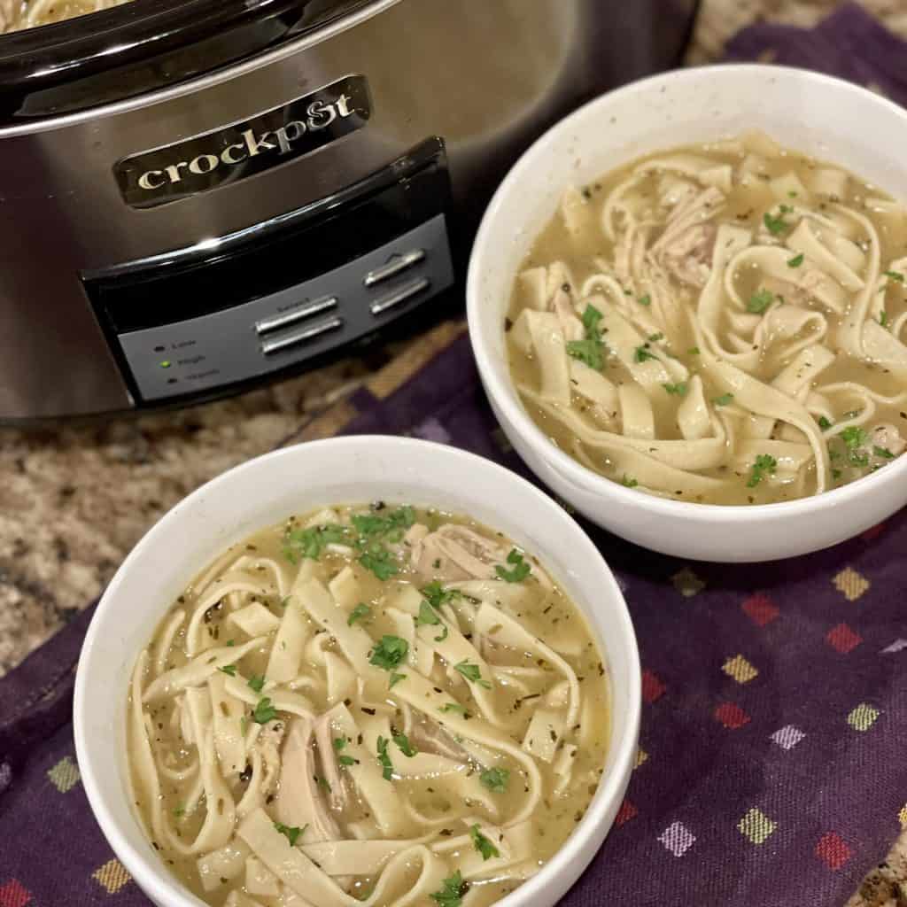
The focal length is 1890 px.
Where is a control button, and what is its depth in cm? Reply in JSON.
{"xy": [295, 314], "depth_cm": 66.2}
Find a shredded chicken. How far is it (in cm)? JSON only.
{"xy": [302, 786], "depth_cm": 60.1}
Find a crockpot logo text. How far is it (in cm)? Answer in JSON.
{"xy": [244, 146], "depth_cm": 59.8}
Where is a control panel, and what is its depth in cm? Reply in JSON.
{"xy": [281, 286], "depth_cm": 64.8}
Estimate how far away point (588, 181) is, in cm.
71.9
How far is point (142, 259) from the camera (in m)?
0.62
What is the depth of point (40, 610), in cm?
69.4
